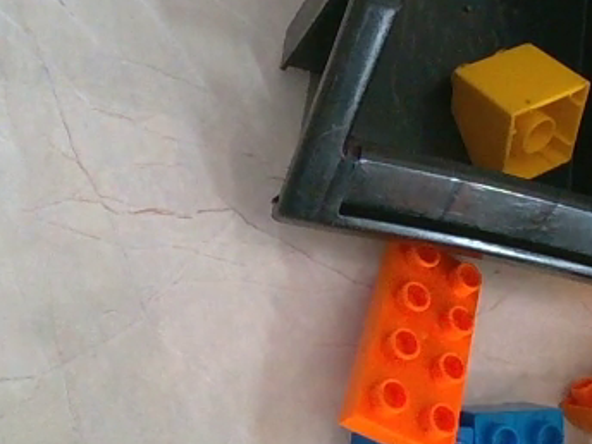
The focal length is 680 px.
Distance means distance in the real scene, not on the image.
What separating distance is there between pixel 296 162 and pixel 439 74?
8.5 cm

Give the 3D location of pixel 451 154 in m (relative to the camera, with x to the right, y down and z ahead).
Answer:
(0.052, -0.023, 0.224)

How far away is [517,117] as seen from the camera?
0.682 feet

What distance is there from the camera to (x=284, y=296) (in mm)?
205

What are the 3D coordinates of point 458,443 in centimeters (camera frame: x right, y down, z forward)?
(4.6, 6.3, 18.7)

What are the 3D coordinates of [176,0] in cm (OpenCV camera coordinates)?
(-3.5, -6.6, 20.9)

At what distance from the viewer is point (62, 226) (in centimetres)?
19.1

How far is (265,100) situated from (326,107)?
0.059 metres

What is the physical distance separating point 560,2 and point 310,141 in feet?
0.457

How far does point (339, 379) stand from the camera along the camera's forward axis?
0.205 m

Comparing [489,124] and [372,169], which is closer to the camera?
[372,169]

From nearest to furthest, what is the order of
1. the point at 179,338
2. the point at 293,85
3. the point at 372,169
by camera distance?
1. the point at 372,169
2. the point at 179,338
3. the point at 293,85

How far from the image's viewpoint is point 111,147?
0.649ft

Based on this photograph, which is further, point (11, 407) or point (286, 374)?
point (286, 374)

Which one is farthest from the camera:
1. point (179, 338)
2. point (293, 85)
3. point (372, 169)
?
point (293, 85)

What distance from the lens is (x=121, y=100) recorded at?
20.1 centimetres

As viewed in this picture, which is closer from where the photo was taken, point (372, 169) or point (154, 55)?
point (372, 169)

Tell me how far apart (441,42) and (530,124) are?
1.74 inches

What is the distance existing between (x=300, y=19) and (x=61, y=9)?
68mm

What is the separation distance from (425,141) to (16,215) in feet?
0.410

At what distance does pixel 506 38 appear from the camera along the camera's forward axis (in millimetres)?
236

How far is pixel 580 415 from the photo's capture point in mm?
215

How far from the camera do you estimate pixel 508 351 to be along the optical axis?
0.222 m
